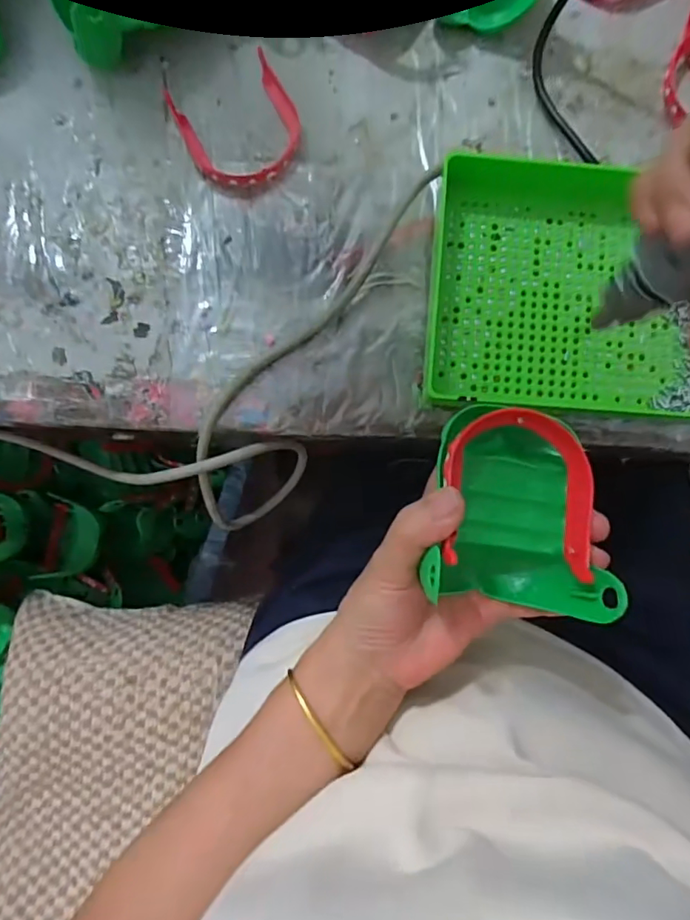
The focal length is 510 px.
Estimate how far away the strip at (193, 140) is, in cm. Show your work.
Edge pixels: (165, 79), (283, 174)
Physical span ≈ 9.9 cm
Span in the image = sqrt((283 - 165)^2 + (174 - 79)^2) = 151 px
Distance = focal length * physical span / span in the image = 510 * 9.9 / 151 = 33.4 cm
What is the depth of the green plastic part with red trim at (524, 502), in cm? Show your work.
Edge pixels: (525, 408), (526, 608)
Physical span ≈ 10.3 cm
Span in the image = sqrt((526 - 525)^2 + (608 - 408)^2) = 200 px
Distance = focal length * physical span / span in the image = 510 * 10.3 / 200 = 26.3 cm
